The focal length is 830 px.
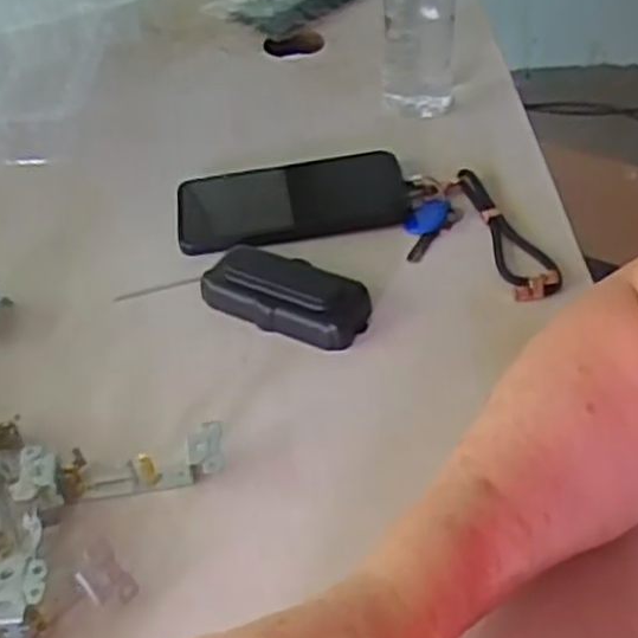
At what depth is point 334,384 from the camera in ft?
1.612

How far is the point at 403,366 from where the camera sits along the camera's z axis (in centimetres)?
50.2

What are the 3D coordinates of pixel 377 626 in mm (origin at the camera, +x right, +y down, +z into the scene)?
(20, 104, 284)

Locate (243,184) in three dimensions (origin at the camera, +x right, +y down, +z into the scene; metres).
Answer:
(-0.059, -0.106, 0.646)

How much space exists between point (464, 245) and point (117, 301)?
0.786ft

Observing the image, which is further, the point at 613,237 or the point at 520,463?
the point at 613,237

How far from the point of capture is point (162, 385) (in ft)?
1.598

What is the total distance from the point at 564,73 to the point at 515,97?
68.30 inches

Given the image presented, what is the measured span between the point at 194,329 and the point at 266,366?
0.204 feet

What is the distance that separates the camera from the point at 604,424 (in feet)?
1.206

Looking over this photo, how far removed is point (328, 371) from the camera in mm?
499

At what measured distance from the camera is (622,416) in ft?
1.223

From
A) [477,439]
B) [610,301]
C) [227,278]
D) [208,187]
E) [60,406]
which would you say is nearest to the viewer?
[477,439]

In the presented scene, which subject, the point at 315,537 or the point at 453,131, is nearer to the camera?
the point at 315,537

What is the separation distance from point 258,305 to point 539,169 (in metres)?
0.251

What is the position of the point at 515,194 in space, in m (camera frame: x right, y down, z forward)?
(0.145, -0.092, 0.607)

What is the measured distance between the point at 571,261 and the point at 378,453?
0.635 ft

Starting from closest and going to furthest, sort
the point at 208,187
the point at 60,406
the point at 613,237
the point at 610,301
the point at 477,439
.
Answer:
the point at 477,439
the point at 610,301
the point at 60,406
the point at 208,187
the point at 613,237

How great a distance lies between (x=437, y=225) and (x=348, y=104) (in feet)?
0.638

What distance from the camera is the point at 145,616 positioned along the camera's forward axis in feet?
1.283

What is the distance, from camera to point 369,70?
2.508ft

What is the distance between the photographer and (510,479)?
0.348 meters

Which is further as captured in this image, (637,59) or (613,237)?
(637,59)
